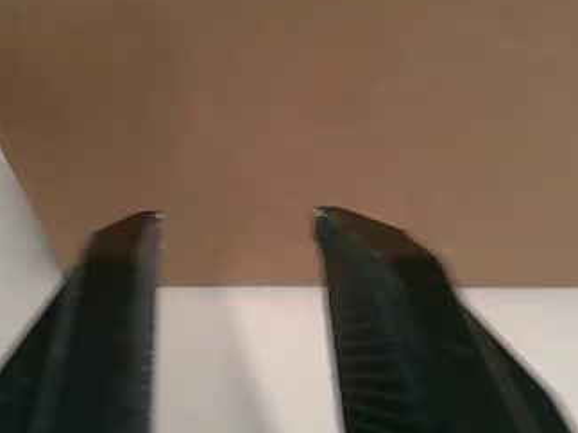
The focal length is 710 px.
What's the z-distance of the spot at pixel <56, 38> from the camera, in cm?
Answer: 11 cm
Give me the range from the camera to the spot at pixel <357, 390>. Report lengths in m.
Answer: 0.08 m
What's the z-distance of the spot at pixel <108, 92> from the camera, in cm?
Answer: 11 cm
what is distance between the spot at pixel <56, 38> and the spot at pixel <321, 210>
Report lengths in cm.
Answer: 5 cm
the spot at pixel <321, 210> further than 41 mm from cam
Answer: Yes
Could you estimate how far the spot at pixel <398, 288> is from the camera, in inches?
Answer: 3 in
